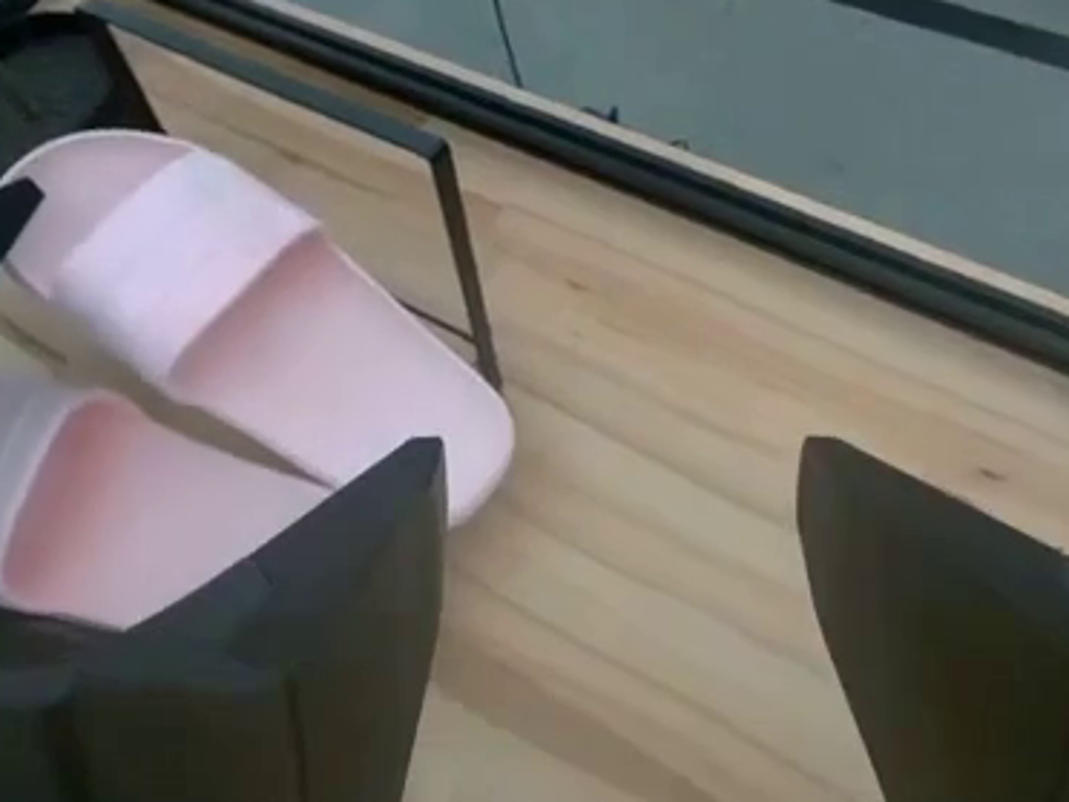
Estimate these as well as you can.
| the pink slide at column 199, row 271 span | 25.4 cm. |
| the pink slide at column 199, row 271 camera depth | 41.1 cm. |
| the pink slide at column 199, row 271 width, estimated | 9.6 cm. |
